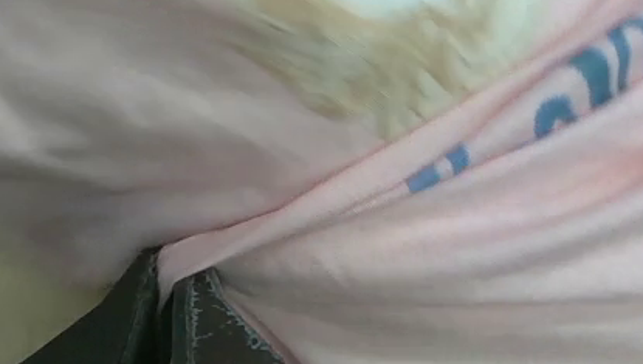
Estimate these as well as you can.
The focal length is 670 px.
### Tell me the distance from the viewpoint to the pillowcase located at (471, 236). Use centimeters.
14.4 cm

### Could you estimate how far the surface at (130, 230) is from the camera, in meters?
0.144 m

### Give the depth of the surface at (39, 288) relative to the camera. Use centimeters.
29.1 cm

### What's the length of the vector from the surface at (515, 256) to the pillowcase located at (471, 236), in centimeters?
1.1 cm

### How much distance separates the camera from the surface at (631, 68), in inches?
6.0 in

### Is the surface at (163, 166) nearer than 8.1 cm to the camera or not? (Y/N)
N

